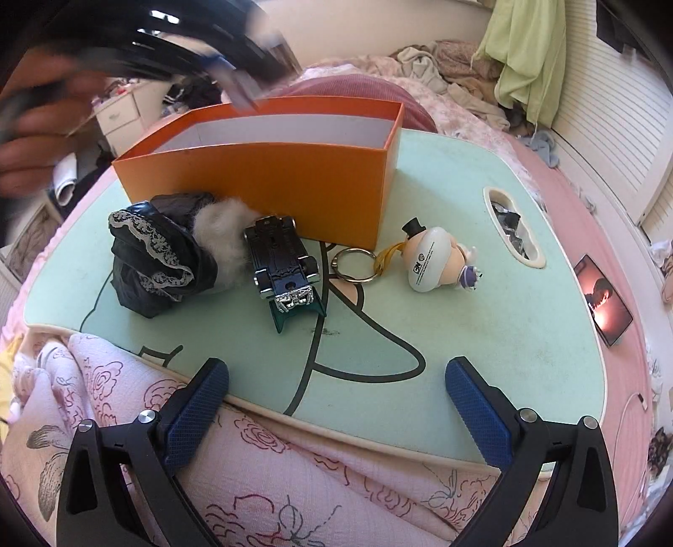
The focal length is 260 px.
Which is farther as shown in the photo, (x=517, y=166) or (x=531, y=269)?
(x=517, y=166)

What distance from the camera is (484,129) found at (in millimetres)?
578

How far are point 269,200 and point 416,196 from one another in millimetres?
125

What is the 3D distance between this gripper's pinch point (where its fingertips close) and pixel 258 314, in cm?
5.0

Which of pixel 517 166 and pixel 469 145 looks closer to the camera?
pixel 469 145

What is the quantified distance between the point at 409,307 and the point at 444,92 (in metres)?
1.211

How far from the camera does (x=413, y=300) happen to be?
0.144m

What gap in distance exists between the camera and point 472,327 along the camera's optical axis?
0.133m

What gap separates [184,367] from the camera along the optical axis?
12.1 centimetres

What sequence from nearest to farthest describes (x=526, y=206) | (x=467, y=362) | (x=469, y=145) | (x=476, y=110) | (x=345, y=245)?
(x=467, y=362)
(x=345, y=245)
(x=526, y=206)
(x=469, y=145)
(x=476, y=110)

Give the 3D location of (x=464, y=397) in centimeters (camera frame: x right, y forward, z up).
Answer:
(5.3, 9.1, -4.5)

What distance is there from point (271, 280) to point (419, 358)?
0.084 meters

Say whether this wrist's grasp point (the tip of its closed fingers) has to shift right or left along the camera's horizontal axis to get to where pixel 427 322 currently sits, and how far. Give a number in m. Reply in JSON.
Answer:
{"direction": "right", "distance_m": 0.049}

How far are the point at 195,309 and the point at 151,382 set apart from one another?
0.188 ft

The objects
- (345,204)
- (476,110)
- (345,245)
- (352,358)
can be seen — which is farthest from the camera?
(476,110)

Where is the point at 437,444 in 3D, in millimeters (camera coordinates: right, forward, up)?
(47, 97, -72)

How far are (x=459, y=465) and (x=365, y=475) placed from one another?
0.145ft

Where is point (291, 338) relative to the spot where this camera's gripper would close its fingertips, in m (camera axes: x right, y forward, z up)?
(-0.024, 0.003, 0.010)

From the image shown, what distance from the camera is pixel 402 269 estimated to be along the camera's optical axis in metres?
0.158

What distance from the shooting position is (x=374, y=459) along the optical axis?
9.7cm

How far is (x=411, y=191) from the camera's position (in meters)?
0.212

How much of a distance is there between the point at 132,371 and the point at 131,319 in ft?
0.198

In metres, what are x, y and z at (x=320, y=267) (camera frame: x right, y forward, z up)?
(-0.009, 0.161, 0.012)

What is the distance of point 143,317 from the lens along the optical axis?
139mm

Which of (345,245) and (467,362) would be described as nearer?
(467,362)

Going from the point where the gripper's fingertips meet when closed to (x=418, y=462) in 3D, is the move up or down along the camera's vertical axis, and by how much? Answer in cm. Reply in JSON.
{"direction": "down", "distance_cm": 4.2}

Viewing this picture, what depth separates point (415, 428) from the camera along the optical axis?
0.336 feet
